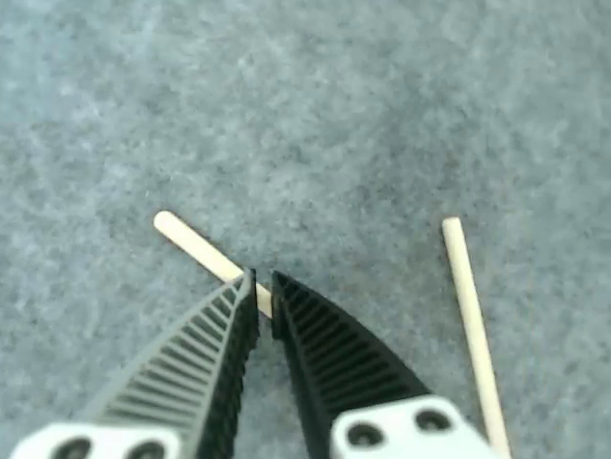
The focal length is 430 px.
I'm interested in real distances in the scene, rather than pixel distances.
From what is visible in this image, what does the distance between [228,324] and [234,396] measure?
0.053ft

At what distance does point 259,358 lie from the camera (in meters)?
0.129

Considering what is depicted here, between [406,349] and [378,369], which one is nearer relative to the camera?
[378,369]

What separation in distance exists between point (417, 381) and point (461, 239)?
6.8 cm

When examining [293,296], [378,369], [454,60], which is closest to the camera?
[378,369]

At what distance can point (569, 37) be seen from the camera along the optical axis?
0.495ft

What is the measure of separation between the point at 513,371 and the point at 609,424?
0.053 m

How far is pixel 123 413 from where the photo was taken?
80 mm

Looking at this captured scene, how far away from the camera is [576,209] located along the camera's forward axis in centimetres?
15.5

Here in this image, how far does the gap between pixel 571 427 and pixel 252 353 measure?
0.407 feet

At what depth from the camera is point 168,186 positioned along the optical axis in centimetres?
12.0

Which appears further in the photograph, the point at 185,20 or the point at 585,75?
the point at 585,75

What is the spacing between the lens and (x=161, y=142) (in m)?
0.119

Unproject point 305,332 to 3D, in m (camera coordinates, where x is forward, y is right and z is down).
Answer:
(0.104, 0.000, 0.025)

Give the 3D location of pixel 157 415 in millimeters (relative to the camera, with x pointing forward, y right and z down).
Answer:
(80, -27, 34)

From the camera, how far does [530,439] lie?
6.13 inches

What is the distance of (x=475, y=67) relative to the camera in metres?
0.142

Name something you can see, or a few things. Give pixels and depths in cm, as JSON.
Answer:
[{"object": "outlying chopstick", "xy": [194, 243], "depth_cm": 12.0}]
